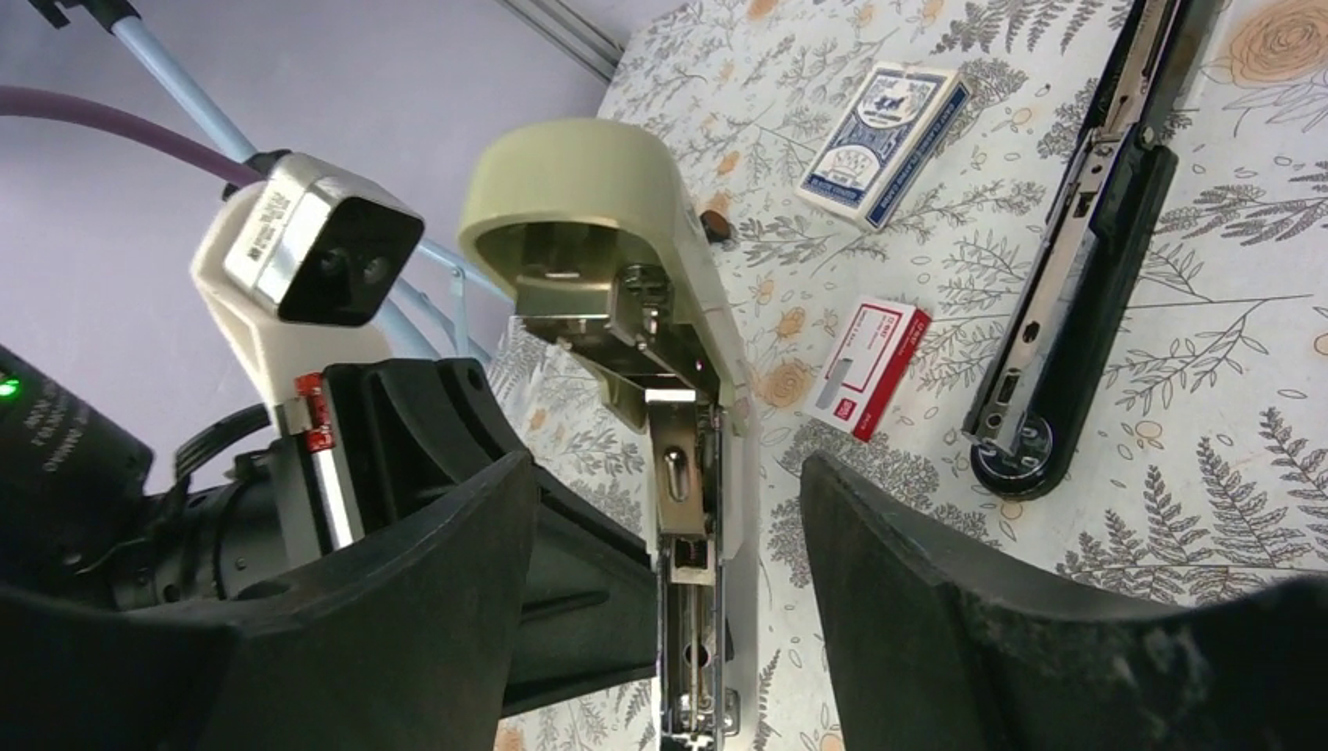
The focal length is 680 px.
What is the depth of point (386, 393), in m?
0.184
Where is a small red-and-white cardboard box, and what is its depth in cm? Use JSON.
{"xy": [887, 324], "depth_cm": 32.6}
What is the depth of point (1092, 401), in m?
0.258
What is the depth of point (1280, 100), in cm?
24.8
